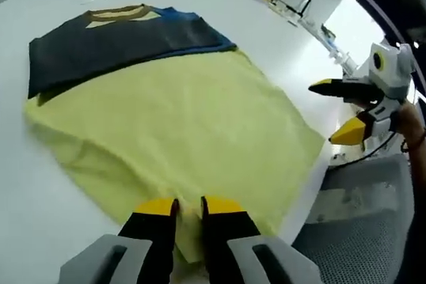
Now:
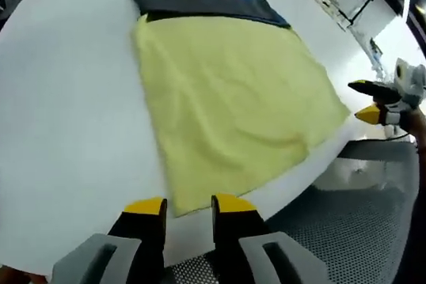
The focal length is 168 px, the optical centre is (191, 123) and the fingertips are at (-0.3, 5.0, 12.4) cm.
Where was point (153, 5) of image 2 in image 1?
[45, 79]
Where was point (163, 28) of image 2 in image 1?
[65, 103]
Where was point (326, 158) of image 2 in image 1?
[307, 204]
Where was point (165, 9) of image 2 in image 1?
[59, 81]
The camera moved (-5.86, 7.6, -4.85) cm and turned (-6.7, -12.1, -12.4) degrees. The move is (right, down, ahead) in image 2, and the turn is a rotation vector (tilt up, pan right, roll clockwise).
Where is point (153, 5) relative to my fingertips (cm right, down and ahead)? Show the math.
In image 1: (45, 79)
Lens distortion: too large to triangulate
Depth ≈ 20.2 cm
Right of the camera ≈ -5.7 cm
Down from the camera ≈ -17.5 cm
From the fingertips = (right, down, depth) − fingertips = (-5.7, -17.5, 20.2) − (-0.3, 5.0, 12.4) = (-5.4, -22.5, 7.8) cm
Would closing now pinch that exact spot? no
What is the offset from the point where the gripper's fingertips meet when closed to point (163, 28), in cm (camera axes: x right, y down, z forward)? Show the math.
In image 1: (65, 103)
Lens distortion: too large to triangulate
Depth ≈ 20.0 cm
Right of the camera ≈ -3.8 cm
Down from the camera ≈ -12.8 cm
From the fingertips = (right, down, depth) − fingertips = (-3.8, -12.8, 20.0) − (-0.3, 5.0, 12.4) = (-3.5, -17.8, 7.6) cm
Would closing now pinch that exact spot? no
